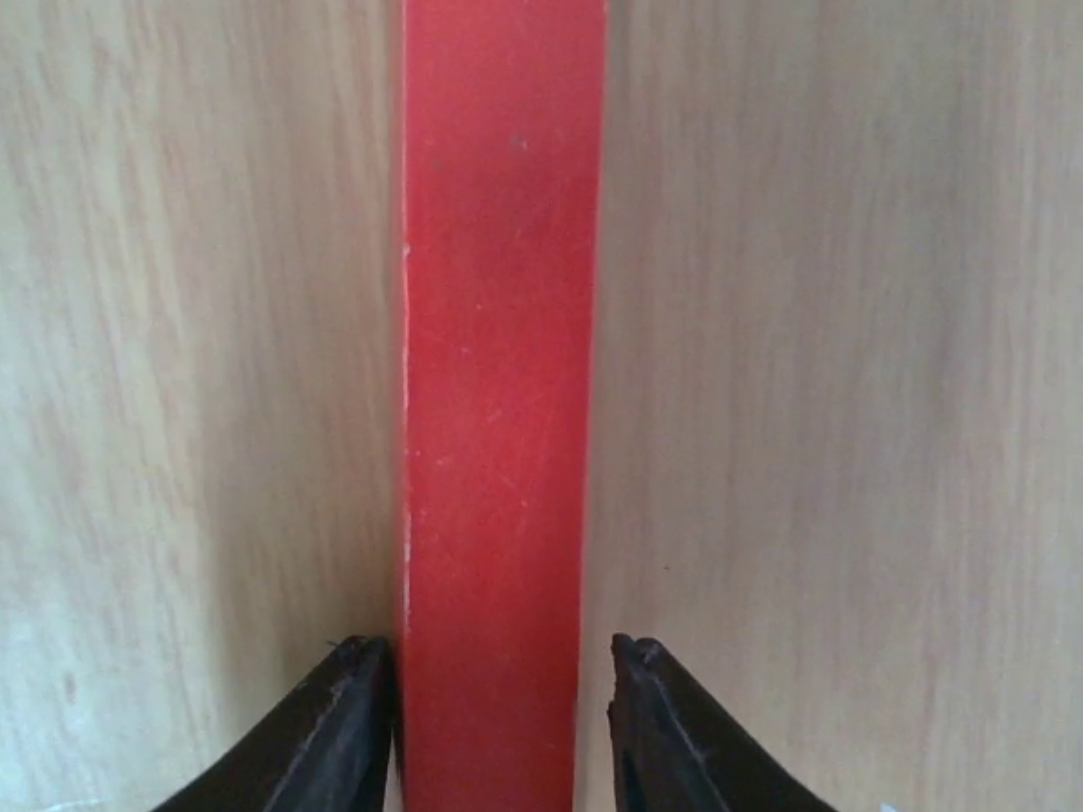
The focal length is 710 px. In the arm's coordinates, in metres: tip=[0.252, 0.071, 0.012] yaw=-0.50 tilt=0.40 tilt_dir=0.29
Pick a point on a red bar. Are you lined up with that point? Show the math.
Red bar: pixel (500, 71)
Where the gripper would land: (502, 679)
Offset right in the picture ≈ -0.004 m
Offset up in the picture ≈ 0.073 m
Picture right, in the arm's axes = (cos(yaw), sin(yaw)) = (cos(-0.50), sin(-0.50)) = (0.878, -0.479)
Picture up, in the arm's axes = (-sin(yaw), cos(yaw)) = (0.479, 0.878)
Move = offset right · picture right + offset up · picture up = -0.004 · (0.878, -0.479) + 0.073 · (0.479, 0.878) = (0.031, 0.066) m
Goal = tip + move = (0.252, 0.071) + (0.031, 0.066) = (0.283, 0.137) m
Length of the move = √(0.031² + 0.066²) = 0.073 m
Lined up (within 0.02 m)? 0.073 ≥ 0.02, so no
